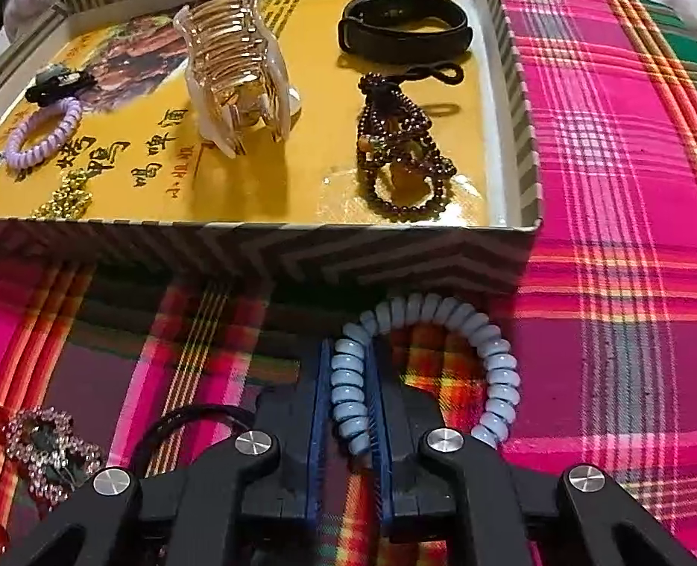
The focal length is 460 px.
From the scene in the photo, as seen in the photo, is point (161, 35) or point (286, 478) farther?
point (161, 35)

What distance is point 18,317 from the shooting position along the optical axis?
0.509ft

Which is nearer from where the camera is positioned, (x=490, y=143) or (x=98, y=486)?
(x=98, y=486)

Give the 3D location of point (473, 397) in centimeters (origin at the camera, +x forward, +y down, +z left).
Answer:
(12.4, 3.3, -3.5)

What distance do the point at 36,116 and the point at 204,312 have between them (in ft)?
0.607

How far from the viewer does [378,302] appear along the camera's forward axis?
141 mm

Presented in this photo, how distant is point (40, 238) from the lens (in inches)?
5.73

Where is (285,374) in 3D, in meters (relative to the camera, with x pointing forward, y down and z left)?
(0.134, 0.028, 0.018)

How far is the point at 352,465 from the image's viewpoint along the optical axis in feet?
0.388

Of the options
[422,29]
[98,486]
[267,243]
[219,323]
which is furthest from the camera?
[422,29]

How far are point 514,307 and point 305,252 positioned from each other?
0.217 feet

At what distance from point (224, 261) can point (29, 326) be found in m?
0.095

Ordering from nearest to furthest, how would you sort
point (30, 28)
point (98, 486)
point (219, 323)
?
point (98, 486) < point (219, 323) < point (30, 28)

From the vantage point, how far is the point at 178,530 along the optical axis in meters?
0.059

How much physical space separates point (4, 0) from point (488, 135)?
2.960 feet

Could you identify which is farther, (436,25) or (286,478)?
(436,25)

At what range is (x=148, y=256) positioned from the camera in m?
0.144

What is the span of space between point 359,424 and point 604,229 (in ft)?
0.353

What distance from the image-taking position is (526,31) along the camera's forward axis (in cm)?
21.4

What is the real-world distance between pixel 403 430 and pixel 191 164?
143mm

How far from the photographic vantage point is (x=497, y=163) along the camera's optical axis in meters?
0.162

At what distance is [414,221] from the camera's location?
0.153 meters

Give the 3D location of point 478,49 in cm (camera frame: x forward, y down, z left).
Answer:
(20.2, -11.6, -6.6)
